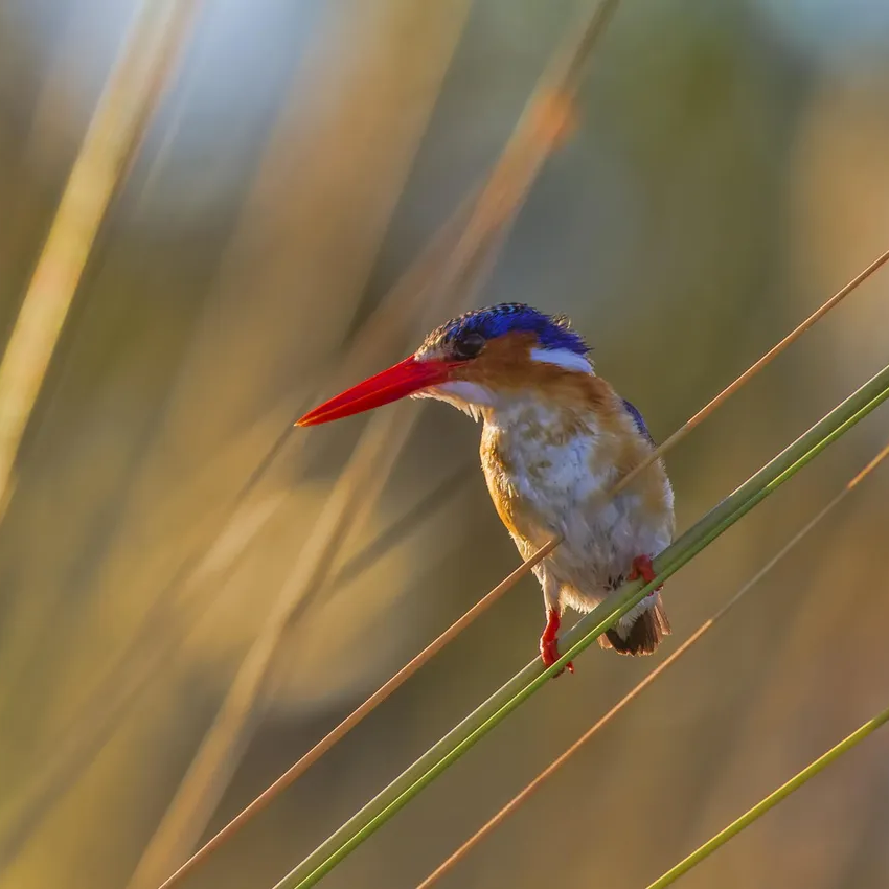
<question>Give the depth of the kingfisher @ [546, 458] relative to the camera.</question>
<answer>30.4 centimeters</answer>
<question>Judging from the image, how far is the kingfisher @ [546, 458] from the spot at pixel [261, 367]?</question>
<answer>5.1 centimeters</answer>
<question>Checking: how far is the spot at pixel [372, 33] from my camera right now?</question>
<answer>30.2 centimeters</answer>
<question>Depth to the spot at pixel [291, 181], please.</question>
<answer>30.7 centimeters</answer>
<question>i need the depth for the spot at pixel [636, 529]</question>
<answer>30.7 centimeters</answer>
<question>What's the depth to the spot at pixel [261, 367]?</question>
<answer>30.0 centimeters</answer>
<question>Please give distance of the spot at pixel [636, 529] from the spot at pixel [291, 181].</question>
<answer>8.4 centimeters</answer>
